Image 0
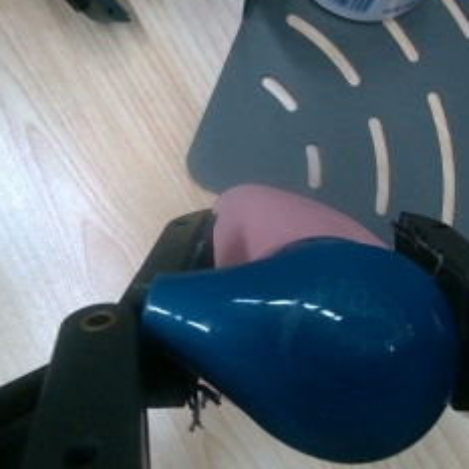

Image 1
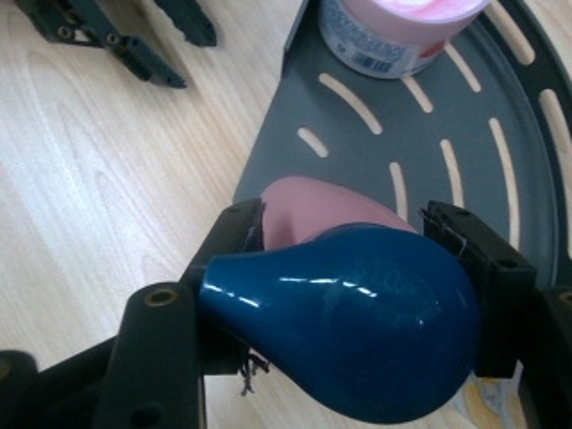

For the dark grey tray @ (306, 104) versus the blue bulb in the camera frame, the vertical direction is up.
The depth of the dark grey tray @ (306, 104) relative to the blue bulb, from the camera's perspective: farther.
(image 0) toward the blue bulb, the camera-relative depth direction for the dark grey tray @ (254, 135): closer
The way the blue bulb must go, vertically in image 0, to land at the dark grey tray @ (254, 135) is up.
